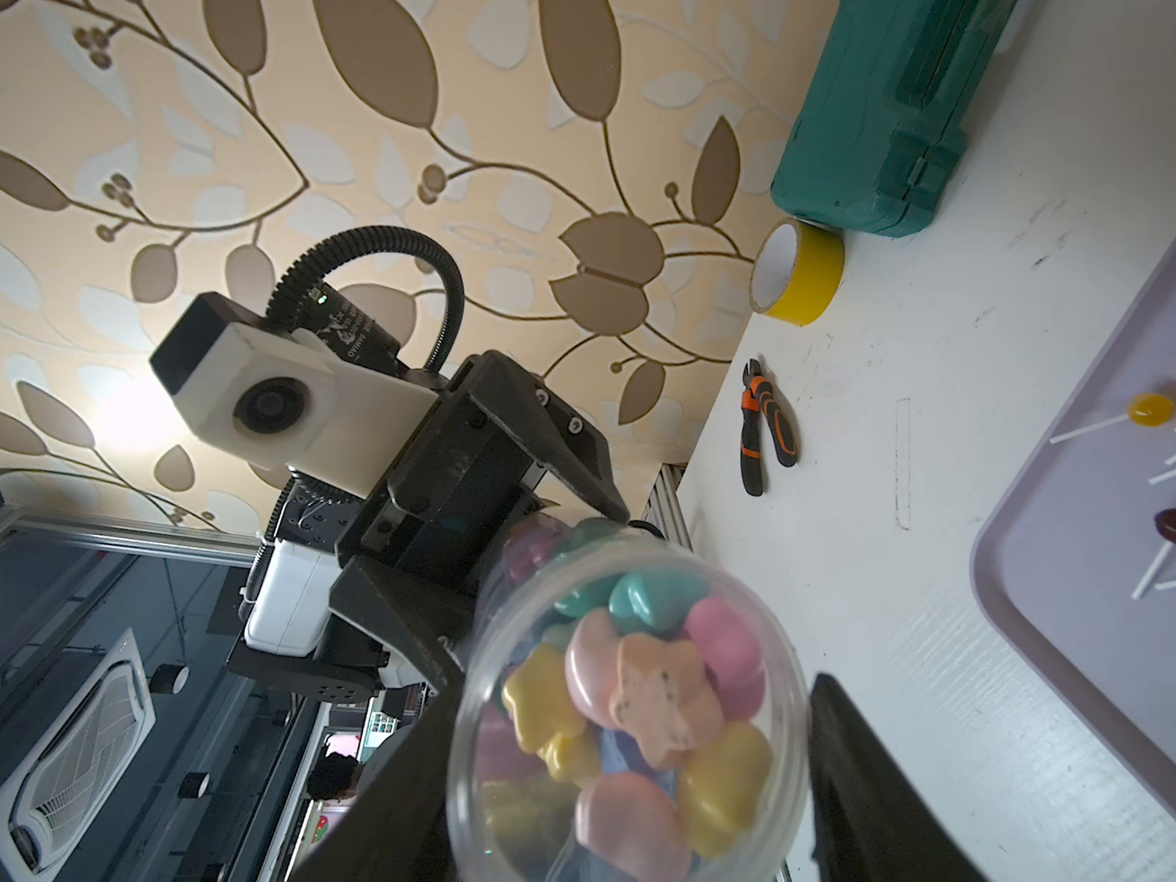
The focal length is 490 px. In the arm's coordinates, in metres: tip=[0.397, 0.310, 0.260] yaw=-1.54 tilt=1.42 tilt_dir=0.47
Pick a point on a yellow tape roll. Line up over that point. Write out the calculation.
Yellow tape roll: pixel (800, 271)
Going straight down, the gripper lands at: (622, 713)
Gap right in the image ≈ -0.107 m (measured in the arm's xy plane; from this camera angle, the point appears right of the landing spot)
Gap up in the image ≈ 0.365 m
Image right, in the arm's axes = (cos(yaw), sin(yaw)) = (cos(-1.54), sin(-1.54)) = (0.031, -1.000)
Image up, in the arm's axes = (-sin(yaw), cos(yaw)) = (1.000, 0.031)
Move = gap right × image right + gap up × image up = -0.107 × (0.031, -1.000) + 0.365 × (1.000, 0.031) = (0.362, 0.118) m
New position = tip + move = (0.397, 0.310) + (0.362, 0.118) = (0.759, 0.428) m
Distance to move = √(0.362² + 0.118²) = 0.381 m
Lined up to begin with (within 0.02 m)? 0.381 ≥ 0.02, so no
